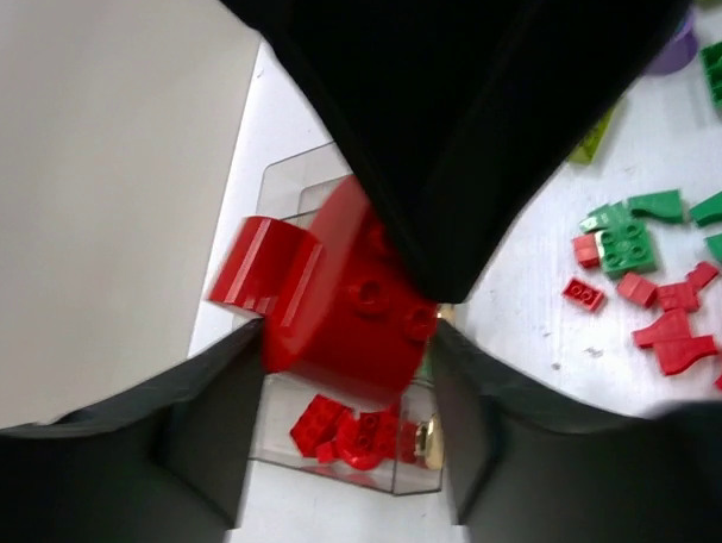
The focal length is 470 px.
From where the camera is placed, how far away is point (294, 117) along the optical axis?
2.142 feet

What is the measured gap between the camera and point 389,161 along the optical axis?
89mm

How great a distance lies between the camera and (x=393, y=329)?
0.380 ft

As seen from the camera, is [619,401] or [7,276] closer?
[619,401]

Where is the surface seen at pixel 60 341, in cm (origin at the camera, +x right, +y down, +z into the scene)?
(-33.4, 7.7, 51.3)

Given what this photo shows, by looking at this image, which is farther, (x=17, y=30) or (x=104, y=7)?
(x=104, y=7)

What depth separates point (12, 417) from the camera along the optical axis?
0.47 m

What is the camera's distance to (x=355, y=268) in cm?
11.2

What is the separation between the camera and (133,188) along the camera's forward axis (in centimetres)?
59.5

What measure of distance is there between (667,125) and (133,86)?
1.979 ft

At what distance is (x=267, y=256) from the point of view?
14.7cm

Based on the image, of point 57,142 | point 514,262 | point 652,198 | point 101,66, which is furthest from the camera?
point 101,66

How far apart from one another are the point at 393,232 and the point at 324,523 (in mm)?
395

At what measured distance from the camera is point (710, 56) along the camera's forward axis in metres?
0.31

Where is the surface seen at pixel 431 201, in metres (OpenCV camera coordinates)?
(0.015, -0.014, 0.097)

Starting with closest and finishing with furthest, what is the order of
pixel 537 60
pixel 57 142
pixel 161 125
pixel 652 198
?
pixel 537 60, pixel 652 198, pixel 57 142, pixel 161 125

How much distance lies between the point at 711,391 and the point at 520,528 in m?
0.28

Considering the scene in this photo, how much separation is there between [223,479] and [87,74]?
0.62m

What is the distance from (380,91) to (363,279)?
46mm

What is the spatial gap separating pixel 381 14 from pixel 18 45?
2.006 feet

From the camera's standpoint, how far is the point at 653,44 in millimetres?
72

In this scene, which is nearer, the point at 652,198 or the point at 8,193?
the point at 652,198

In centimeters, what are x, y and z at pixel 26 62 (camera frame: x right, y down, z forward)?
(-36.9, -23.0, 51.3)
